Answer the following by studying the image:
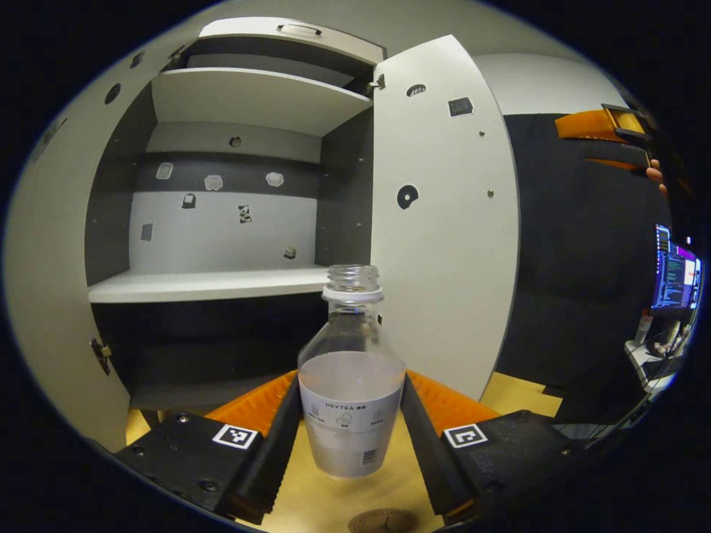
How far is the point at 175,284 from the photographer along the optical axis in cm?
30.5

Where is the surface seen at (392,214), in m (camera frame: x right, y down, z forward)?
(0.059, -0.095, 0.366)

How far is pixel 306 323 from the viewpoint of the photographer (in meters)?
0.547

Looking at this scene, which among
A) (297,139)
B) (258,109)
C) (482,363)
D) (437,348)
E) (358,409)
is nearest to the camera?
(358,409)

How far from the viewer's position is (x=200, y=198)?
17.74 inches

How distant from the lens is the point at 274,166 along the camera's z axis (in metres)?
0.538

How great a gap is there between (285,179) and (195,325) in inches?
18.14

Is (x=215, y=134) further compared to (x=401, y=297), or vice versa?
(x=215, y=134)

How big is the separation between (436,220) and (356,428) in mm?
281

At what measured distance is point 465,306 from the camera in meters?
0.244

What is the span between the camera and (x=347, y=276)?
113 millimetres

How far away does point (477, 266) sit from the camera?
0.789 ft

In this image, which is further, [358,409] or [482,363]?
[482,363]

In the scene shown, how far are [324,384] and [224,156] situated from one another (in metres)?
0.601

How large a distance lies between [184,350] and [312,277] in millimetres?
332

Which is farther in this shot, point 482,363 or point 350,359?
point 482,363

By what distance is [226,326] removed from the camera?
45.4cm

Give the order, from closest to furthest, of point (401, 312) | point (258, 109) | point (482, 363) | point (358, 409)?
point (358, 409), point (482, 363), point (401, 312), point (258, 109)

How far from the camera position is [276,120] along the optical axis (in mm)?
477

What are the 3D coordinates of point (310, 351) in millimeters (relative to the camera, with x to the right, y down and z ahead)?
(-23, 50, 115)

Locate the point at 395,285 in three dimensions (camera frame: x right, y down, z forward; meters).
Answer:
(0.059, 0.031, 0.341)

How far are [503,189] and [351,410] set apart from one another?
0.272m

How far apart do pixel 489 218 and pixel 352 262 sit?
0.982 feet
